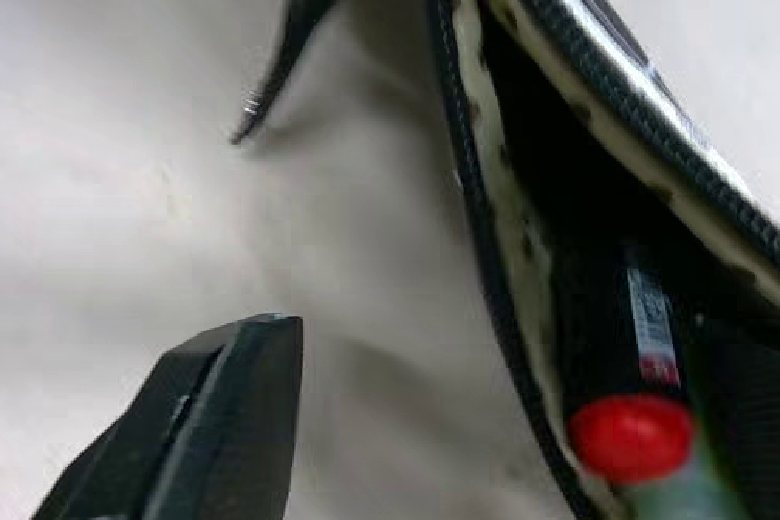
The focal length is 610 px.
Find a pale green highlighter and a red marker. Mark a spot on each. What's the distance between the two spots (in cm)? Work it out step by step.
Pale green highlighter: at (689, 519), depth: about 8.7 cm
Red marker: at (626, 410), depth: about 8.4 cm
Offset across the image: about 1.9 cm
Depth offset = 8.7 - 8.4 = 0.3 cm
Distance = sqrt(offset across the image^2 + depth offset^2) = sqrt(1.9^2 + 0.3^2) = 1.9 cm
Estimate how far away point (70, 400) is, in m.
0.11
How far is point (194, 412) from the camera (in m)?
0.06
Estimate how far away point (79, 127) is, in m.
0.12
